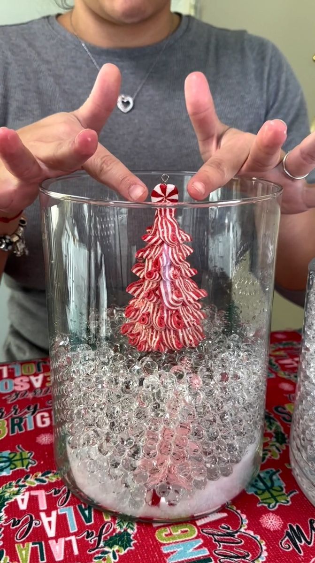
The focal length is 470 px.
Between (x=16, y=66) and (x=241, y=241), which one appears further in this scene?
(x=16, y=66)

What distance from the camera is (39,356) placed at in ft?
2.65

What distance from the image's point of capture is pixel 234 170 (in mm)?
396

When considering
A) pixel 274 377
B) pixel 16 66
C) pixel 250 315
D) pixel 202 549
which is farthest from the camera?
pixel 16 66

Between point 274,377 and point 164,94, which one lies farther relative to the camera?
point 164,94

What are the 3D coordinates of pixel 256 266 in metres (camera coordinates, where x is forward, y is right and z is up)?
(0.37, 0.08, 0.01)

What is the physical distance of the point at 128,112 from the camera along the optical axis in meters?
0.75

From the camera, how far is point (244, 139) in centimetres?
45

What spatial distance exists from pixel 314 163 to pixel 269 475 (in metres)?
0.27

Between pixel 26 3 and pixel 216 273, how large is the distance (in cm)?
103

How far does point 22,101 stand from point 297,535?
2.26ft

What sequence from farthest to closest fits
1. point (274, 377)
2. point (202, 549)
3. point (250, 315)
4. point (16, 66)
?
1. point (16, 66)
2. point (274, 377)
3. point (250, 315)
4. point (202, 549)

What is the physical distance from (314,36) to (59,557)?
4.39ft

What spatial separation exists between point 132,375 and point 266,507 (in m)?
0.15

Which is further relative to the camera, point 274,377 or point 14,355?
point 14,355

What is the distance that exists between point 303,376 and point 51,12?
103 centimetres

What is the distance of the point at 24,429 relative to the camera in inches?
17.5

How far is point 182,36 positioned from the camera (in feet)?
2.56

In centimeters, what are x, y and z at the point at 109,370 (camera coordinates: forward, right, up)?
(34, -3, -6)

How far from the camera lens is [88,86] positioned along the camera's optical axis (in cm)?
75

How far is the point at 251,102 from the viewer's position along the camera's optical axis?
789 mm

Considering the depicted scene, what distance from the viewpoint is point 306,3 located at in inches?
47.4

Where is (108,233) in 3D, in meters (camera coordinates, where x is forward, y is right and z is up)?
(0.33, -0.04, 0.03)
